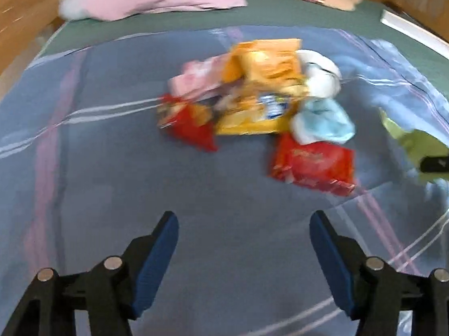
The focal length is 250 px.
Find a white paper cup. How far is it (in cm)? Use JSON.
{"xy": [322, 72], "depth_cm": 35.7}
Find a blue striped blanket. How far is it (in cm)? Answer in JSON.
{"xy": [100, 200], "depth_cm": 22.3}
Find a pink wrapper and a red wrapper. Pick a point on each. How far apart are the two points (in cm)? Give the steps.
Pink wrapper: at (199, 78), depth ≈ 31.4 cm
Red wrapper: at (191, 126), depth ≈ 27.1 cm
Difference across the image ≈ 7.0 cm
Depth difference = 31.4 − 27.1 = 4.3 cm
Straight-line distance = √(difference across the image² + depth difference²) = √(7.0² + 4.3²) = 8.2 cm
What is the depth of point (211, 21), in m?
0.573
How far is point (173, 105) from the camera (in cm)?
28.9
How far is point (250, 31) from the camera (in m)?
0.544
